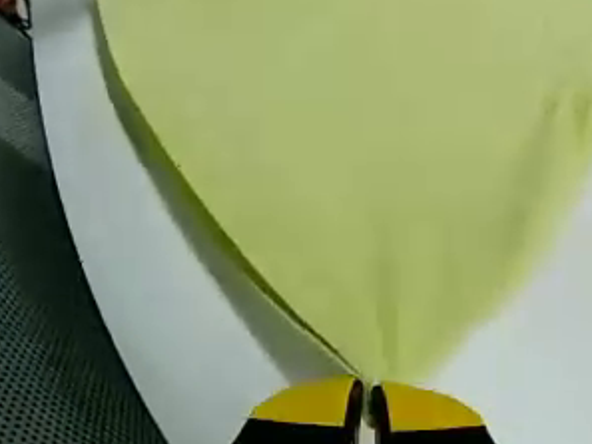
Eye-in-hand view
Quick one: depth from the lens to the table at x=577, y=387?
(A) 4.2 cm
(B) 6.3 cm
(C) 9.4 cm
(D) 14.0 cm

(D)

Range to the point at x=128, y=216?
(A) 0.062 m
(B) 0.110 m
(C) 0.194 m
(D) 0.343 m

(C)

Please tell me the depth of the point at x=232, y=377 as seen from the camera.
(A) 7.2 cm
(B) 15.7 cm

(B)

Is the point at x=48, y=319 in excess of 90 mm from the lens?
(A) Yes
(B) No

(A)

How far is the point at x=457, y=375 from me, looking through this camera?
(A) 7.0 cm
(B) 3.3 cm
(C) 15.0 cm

(C)

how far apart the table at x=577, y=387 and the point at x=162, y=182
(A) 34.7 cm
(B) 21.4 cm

(B)

